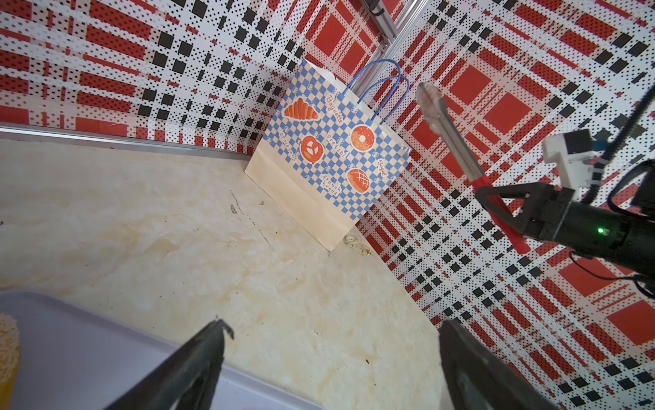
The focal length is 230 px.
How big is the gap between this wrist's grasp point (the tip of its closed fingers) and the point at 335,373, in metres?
0.329

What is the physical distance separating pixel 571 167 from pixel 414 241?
1.439 ft

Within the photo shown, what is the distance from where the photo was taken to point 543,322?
55.9 cm

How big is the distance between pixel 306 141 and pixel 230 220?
206mm

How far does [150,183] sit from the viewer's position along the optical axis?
38.0 centimetres

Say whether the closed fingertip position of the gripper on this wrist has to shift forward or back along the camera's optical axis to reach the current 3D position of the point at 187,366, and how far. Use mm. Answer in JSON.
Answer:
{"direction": "back", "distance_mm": 20}

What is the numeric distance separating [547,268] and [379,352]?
0.451 m

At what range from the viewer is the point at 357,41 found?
24.43 inches

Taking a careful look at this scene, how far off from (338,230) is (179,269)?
0.311m

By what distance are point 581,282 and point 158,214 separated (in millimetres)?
858

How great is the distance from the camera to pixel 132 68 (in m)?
0.383

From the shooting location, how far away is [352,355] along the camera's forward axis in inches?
15.70

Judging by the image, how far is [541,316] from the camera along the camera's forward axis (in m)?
0.559

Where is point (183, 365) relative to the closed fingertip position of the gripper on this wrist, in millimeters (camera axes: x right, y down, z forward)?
(-46, -3, -21)

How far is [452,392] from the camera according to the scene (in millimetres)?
84

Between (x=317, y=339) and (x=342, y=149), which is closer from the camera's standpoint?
(x=317, y=339)

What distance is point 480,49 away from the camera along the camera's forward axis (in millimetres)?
582

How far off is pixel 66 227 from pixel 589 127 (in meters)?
0.912

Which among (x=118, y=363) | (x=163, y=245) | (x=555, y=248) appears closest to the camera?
(x=118, y=363)

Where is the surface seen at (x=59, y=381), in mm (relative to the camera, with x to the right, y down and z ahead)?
(-231, 142, 195)

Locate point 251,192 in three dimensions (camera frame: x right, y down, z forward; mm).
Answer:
(-182, -21, 522)

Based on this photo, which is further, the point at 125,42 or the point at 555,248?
the point at 555,248

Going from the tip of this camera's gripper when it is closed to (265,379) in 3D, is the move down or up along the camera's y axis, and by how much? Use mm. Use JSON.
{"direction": "down", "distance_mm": 160}

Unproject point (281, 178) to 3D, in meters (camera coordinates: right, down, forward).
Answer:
(-0.113, -0.050, 0.521)

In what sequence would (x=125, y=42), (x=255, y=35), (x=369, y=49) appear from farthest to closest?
(x=369, y=49) → (x=255, y=35) → (x=125, y=42)

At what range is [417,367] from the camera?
18.88 inches

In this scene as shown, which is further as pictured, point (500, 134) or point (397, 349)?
point (500, 134)
